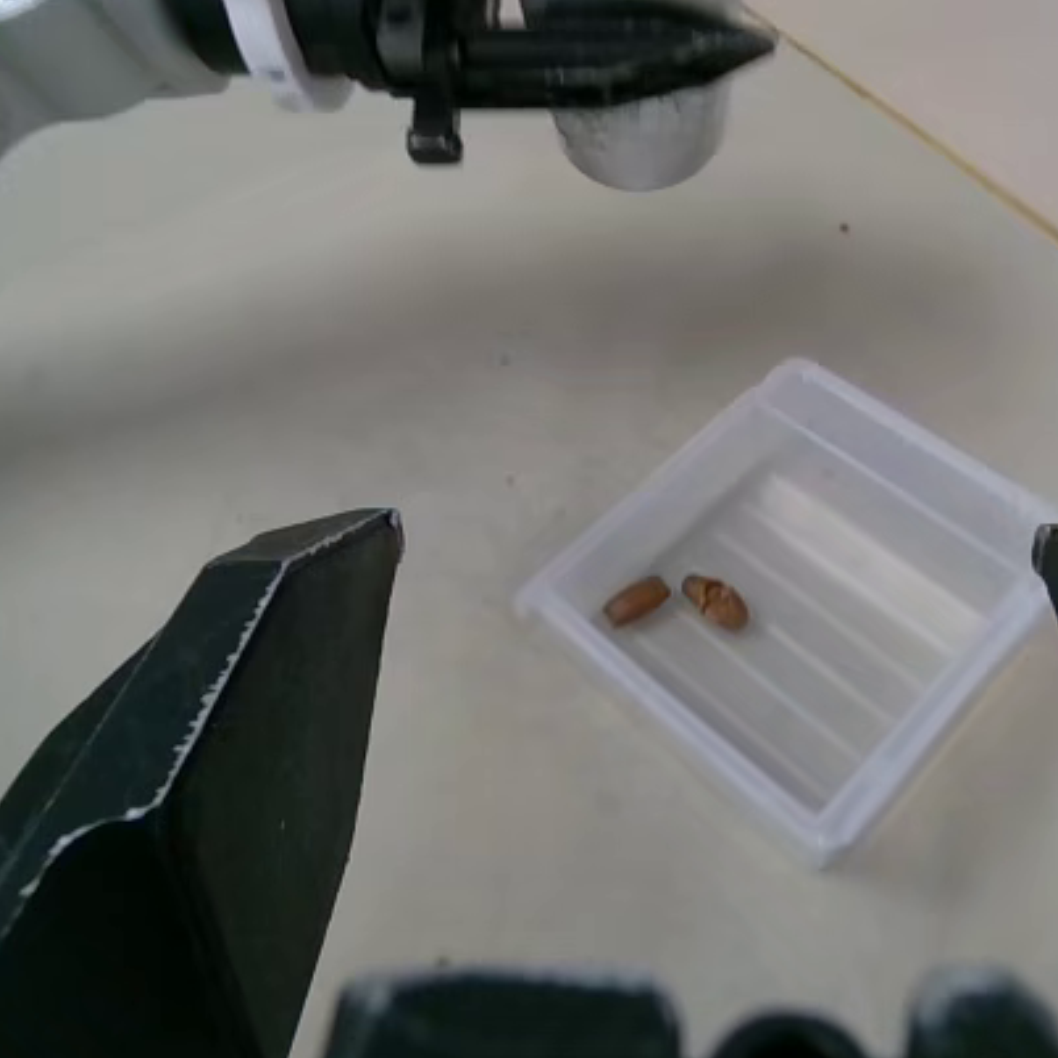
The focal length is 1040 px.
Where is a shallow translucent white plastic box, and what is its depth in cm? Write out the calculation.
Pixel: (875, 548)
Edges: (673, 734), (930, 434)
Size in the image = √((930 - 673)² + (734 - 434)²) = 395 px
True size ≈ 10.6 cm
Depth = focal length × true size / size in the image = 1040 × 10.6 / 395 = 27.9 cm
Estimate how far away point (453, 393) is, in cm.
33.0
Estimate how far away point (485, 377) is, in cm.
33.3
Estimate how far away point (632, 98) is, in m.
0.246
